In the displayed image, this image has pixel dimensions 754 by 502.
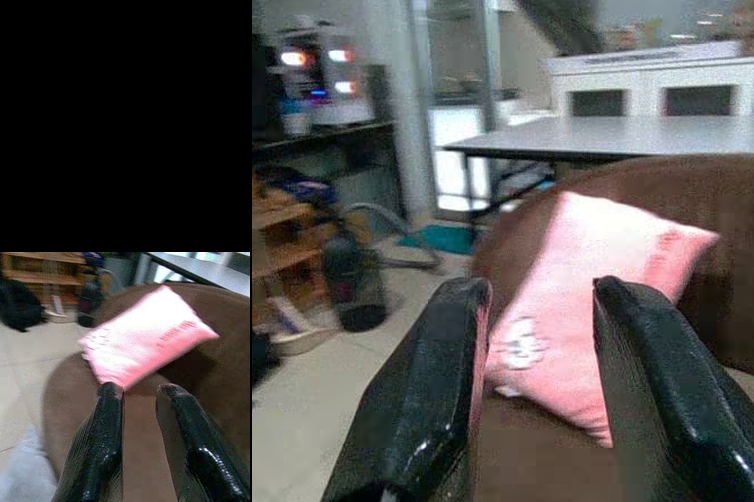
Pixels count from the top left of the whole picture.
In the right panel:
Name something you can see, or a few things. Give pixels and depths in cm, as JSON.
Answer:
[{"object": "pink pillow", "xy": [563, 292], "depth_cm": 72.7}]

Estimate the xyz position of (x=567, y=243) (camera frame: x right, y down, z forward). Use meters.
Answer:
(0.109, -0.013, 0.780)

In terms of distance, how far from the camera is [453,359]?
0.07 meters

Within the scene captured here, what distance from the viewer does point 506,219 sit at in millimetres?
907

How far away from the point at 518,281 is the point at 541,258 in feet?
0.20

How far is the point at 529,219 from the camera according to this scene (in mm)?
886

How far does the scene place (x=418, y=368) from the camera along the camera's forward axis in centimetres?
6.6

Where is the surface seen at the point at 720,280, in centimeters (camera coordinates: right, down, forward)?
(39.1, 5.3, 82.2)

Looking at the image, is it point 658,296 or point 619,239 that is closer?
point 658,296

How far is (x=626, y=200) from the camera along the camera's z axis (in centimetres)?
90.8

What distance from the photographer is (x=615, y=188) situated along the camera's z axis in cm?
91.9

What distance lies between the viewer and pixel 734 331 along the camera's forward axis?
813mm

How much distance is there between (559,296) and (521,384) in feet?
0.49

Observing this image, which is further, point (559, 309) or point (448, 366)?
point (559, 309)

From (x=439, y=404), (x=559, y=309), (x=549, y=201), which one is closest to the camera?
(x=439, y=404)

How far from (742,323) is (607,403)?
826mm

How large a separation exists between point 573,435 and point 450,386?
2.194 ft

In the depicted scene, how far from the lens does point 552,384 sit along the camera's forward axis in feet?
2.23
